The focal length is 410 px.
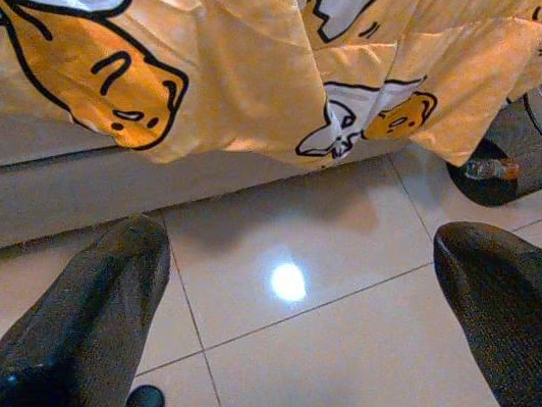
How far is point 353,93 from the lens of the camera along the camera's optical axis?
503 millimetres

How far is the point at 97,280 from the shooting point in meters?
0.07

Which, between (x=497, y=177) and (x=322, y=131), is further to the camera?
(x=497, y=177)

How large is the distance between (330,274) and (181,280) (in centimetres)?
28.0

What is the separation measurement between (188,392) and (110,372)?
0.67 meters

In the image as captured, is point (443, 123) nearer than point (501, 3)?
No

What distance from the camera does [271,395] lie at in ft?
2.28

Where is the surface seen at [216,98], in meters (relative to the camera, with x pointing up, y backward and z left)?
(0.102, -0.403, 0.053)

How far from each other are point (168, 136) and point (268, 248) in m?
0.43

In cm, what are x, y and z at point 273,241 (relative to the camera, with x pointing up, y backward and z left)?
(-7.3, -79.4, -0.5)

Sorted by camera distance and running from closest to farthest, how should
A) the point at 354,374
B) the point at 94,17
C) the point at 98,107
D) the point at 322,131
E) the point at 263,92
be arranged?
the point at 94,17, the point at 98,107, the point at 263,92, the point at 322,131, the point at 354,374

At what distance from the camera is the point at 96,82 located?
0.34m

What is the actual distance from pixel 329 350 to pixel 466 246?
0.71 meters

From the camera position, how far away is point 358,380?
73.8cm

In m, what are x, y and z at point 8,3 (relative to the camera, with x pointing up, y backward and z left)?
(0.133, -0.274, 0.175)

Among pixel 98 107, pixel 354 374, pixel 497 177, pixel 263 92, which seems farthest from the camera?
pixel 497 177

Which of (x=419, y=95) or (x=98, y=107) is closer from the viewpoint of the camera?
(x=98, y=107)

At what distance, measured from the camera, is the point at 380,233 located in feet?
2.81

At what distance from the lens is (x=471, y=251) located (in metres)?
0.09

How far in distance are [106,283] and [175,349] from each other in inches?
26.43

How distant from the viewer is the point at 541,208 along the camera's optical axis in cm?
98.2

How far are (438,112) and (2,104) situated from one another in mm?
565

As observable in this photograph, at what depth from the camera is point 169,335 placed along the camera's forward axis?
0.69 metres
